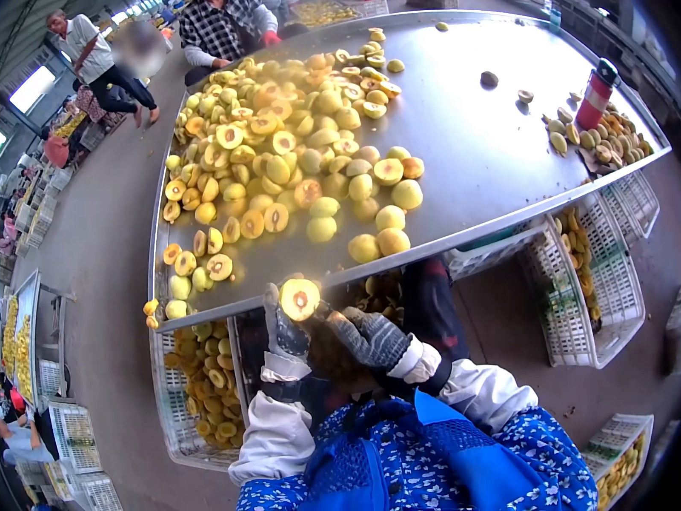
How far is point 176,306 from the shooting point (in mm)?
519

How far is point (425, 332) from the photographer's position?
43.0 centimetres

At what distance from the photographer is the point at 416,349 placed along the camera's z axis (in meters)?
0.313

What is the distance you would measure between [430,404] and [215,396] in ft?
2.275

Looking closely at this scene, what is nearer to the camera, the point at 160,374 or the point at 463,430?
the point at 463,430

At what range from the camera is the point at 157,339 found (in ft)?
2.264

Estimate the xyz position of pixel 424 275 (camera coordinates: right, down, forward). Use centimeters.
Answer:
(14.9, 3.5, 44.6)

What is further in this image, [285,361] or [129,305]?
[129,305]

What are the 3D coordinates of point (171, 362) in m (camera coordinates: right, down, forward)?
(-0.562, 0.371, 0.699)

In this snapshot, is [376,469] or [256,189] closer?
[376,469]

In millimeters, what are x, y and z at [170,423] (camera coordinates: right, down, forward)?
(-530, 553, 582)

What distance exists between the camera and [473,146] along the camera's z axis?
21.64 inches

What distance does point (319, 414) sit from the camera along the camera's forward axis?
17.51 inches

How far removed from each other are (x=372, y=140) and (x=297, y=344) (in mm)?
518

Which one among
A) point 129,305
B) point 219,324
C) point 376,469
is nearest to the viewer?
point 376,469

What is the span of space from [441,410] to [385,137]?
601 millimetres

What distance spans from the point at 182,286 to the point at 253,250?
203 mm

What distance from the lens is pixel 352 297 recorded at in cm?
67.1

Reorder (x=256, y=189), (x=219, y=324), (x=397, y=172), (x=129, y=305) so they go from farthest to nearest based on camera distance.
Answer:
(x=129, y=305) > (x=219, y=324) > (x=256, y=189) > (x=397, y=172)

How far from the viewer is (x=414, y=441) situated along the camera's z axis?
10.46 inches

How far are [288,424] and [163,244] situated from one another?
57.5 centimetres

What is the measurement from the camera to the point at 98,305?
1034 millimetres

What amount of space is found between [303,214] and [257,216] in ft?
0.340
